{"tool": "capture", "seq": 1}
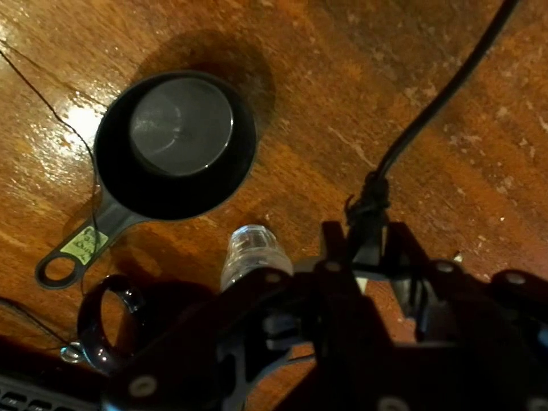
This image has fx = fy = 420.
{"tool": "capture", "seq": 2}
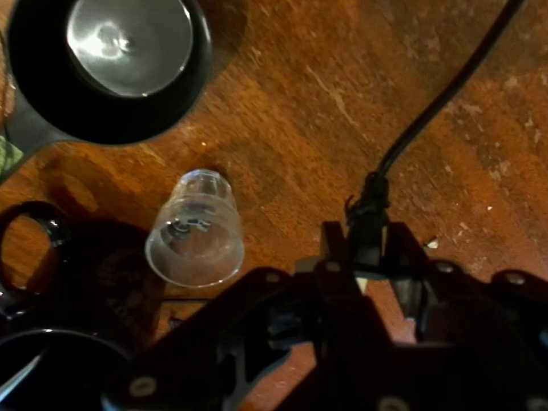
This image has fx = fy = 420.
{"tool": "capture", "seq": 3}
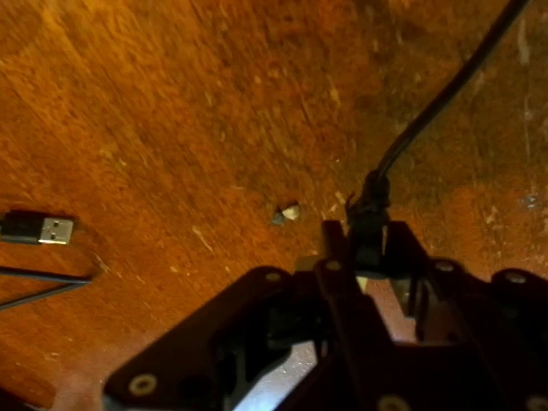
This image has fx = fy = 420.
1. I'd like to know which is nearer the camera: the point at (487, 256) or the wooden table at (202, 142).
The wooden table at (202, 142)
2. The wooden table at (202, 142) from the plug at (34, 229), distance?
Approximately 9.3 centimeters
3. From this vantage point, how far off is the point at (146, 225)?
Approximately 21.7 centimeters
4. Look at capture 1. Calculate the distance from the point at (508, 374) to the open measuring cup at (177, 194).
Approximately 22.2 centimeters
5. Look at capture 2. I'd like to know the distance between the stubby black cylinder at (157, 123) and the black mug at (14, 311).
Approximately 11.8 centimeters
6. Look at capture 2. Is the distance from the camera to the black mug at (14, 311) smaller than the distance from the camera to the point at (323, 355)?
No
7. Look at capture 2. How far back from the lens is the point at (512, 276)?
Approximately 11.9 centimeters
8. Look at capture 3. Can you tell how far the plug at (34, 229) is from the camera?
Approximately 20.4 centimeters
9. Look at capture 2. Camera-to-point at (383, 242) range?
Approximately 17.0 centimeters
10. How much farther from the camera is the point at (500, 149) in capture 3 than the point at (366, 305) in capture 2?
9.7 centimeters
